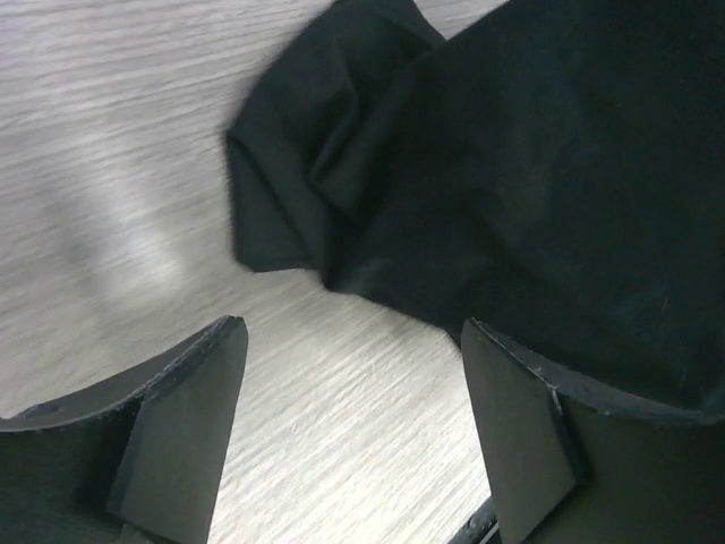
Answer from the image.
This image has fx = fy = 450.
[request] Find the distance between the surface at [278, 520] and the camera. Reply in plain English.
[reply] 8.0 in.
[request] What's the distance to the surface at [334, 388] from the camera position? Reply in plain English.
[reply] About 8.6 in.
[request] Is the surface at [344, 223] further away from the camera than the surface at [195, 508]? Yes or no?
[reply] yes
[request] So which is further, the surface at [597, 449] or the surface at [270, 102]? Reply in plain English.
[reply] I think the surface at [270, 102].
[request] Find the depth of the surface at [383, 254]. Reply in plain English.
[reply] It's roughly 8.3 in from the lens.
